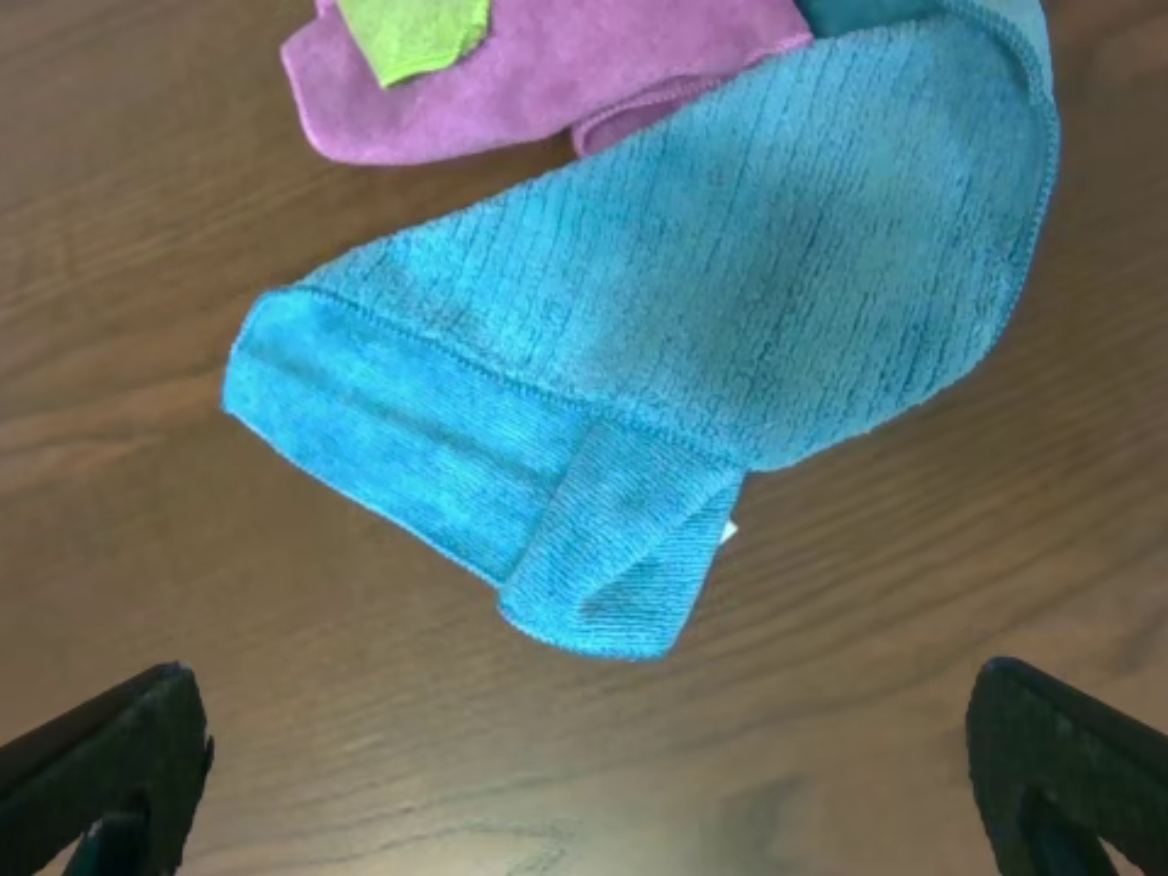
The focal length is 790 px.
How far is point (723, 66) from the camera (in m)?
0.265
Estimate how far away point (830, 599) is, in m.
0.251
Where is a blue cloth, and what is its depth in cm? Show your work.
Position in the image: (536, 375)
Edges: (378, 511), (1045, 208)
Size in pixels = sqrt((1045 - 378)^2 + (511 - 208)^2) = 733 px
True size ≈ 24.1 cm
Depth = focal length * true size / size in pixels = 790 * 24.1 / 733 = 26.0 cm
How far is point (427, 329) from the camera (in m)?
0.277
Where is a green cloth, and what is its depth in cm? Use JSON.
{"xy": [427, 40], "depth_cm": 26.5}
